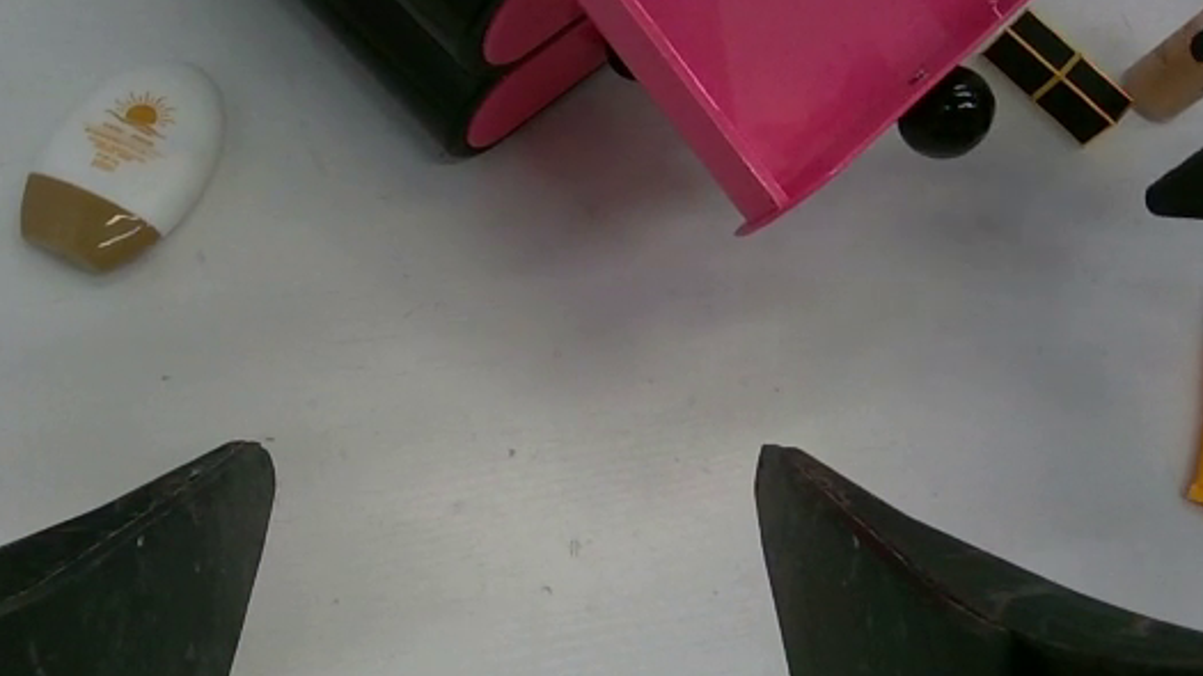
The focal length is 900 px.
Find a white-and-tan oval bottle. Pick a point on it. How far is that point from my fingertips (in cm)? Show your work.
Where the fingertips would meet: pixel (509, 465), depth: about 14.9 cm
White-and-tan oval bottle: pixel (127, 163), depth: about 34.9 cm
Ahead = object depth - fingertip depth = 34.9 - 14.9 = 20.0 cm
Right of the fingertips: about -15.6 cm
Down from the fingertips: about -9.5 cm
Straight-line distance = sqrt(ahead^2 + right^2 + down^2) = sqrt(20.0^2 + (-15.6)^2 + (-9.5)^2) = 27.1 cm
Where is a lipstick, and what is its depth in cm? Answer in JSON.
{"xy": [1057, 74], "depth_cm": 45.3}
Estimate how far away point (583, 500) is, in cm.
36.3
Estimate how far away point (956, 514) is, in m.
0.390
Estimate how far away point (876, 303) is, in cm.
41.6
